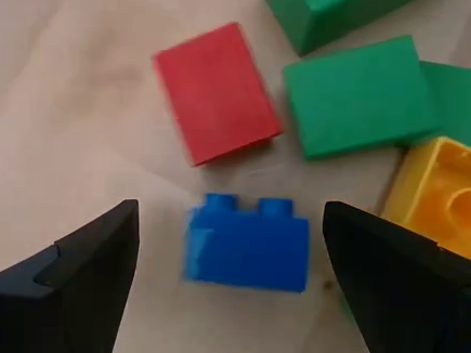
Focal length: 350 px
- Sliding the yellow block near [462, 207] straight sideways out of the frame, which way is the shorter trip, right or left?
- Right
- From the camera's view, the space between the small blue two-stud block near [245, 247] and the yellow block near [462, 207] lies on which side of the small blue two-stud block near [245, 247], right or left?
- Right
